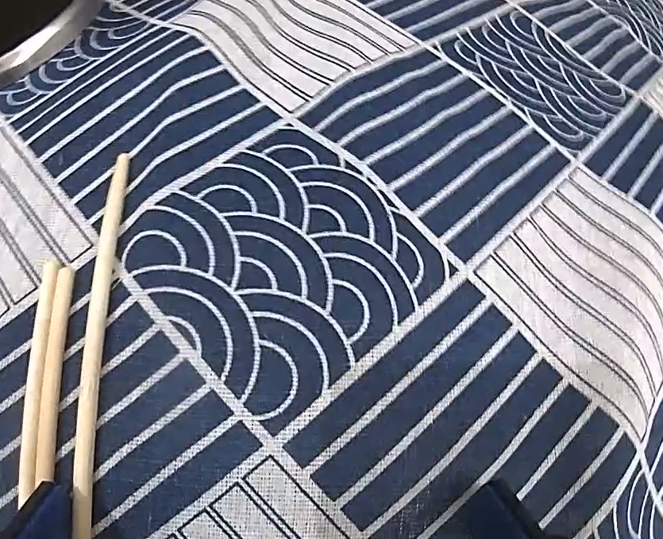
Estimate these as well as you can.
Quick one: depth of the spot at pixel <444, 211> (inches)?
about 5.8 inches

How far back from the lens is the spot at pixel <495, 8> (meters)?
about 0.209 meters

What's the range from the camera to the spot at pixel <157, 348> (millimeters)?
about 120 millimeters

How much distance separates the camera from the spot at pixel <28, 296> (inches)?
about 4.8 inches

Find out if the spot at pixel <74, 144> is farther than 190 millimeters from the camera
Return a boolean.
false

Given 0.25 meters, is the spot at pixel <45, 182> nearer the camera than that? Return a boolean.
true

